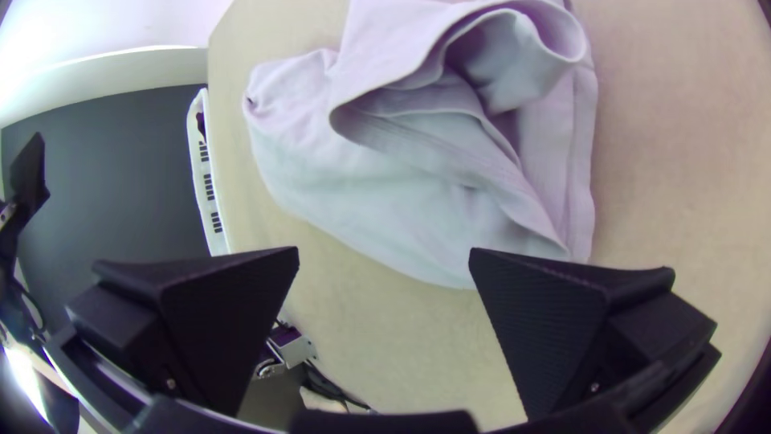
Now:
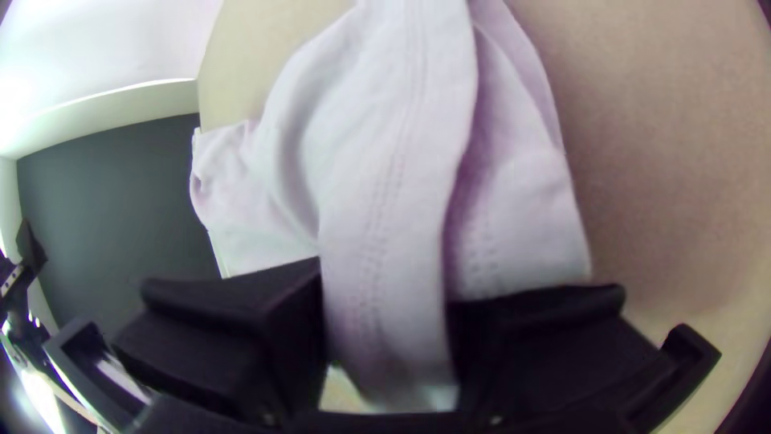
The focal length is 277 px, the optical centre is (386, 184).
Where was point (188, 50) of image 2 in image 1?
[198, 14]
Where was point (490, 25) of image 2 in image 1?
out of view
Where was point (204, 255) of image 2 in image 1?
[187, 230]
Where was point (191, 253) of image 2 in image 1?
[174, 228]
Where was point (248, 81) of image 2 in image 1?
[305, 26]
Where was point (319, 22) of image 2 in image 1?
out of view
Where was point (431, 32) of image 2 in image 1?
out of view
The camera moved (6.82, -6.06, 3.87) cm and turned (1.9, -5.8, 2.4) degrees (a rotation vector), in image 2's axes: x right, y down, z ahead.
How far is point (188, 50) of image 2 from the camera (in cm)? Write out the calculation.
Match in image 1: (198, 14)
Lens distortion: too large to triangulate
Estimated depth ≈ 57.5 cm
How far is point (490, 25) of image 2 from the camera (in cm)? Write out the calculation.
Match in image 1: out of view, so can't triangulate
Estimated depth ≈ 6.6 cm
